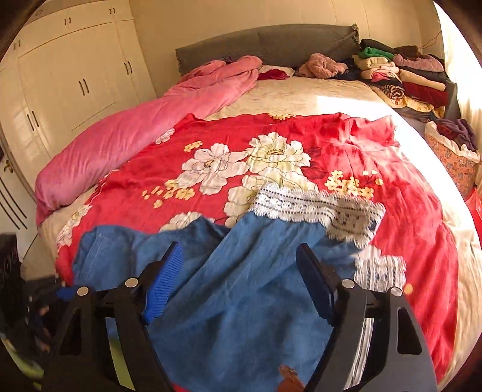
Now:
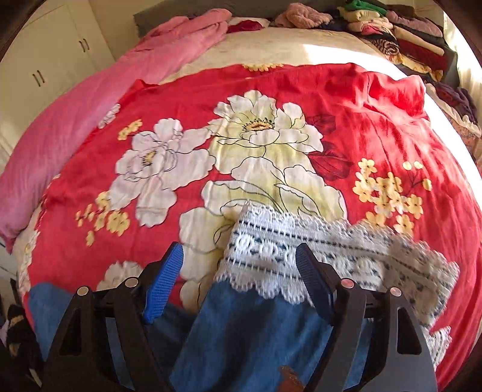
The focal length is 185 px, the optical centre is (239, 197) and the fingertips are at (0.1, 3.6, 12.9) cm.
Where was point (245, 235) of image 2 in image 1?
[263, 194]
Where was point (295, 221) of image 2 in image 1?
[288, 191]
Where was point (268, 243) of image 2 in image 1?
[274, 199]
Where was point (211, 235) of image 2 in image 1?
[245, 198]
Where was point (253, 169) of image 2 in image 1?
[269, 171]
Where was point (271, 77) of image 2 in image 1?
[285, 124]
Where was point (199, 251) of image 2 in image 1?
[238, 204]
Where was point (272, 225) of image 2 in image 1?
[277, 191]
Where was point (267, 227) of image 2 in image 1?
[274, 191]
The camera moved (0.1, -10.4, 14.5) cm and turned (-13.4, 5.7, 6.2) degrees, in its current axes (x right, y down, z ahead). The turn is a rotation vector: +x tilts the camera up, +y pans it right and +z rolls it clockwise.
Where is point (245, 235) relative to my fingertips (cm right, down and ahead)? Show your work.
Same point in image 1: (263, 194)
Lens distortion: small
With the camera's turn undone = (263, 194) rotated by (13.4, -5.7, -6.2) degrees = (242, 148)
Shift in y = 148 - 235 = -87 px
Pixels from centre = 148 - 197 = -49 px
Depth = (focal length * move down - pixels from centre * move ahead) / shift = (185 * (-10.4) - (-49) * 14.5) / (-87) = (-1924 - (-710.5)) / (-87) = -1213.5 / (-87) = 13.9 cm
Right of the camera = (x - centre x) * depth / focal length = (245 - 239) * 13.9 / 185 = 0.5 cm
Down from the camera = (y - centre y) * depth / focal length = (235 - 197) * 13.9 / 185 = 2.9 cm
From the fingertips = (right, down, depth) - fingertips = (0.5, 2.9, 13.9) - (0.1, 3.6, 12.9) = (0.4, -0.7, 1.0) cm
If I closed now, would that point be between the fingertips? maybe
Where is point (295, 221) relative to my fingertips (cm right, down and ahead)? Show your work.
Same point in image 1: (288, 191)
Lens distortion: small
With the camera's turn undone = (288, 191) rotated by (13.4, -5.7, -6.2) degrees = (267, 143)
Shift in y = 143 - 221 = -78 px
Pixels from centre = 143 - 197 = -54 px
Depth = (focal length * move down - pixels from centre * move ahead) / shift = (185 * (-10.4) - (-54) * 14.5) / (-78) = (-1924 - (-783)) / (-78) = -1141 / (-78) = 14.6 cm
Right of the camera: about 4.6 cm
Down from the camera: about 2.0 cm
From the fingertips = (right, down, depth) - fingertips = (4.6, 2.0, 14.6) - (0.1, 3.6, 12.9) = (4.5, -1.6, 1.7) cm
If I closed now, would that point be between the fingertips? no
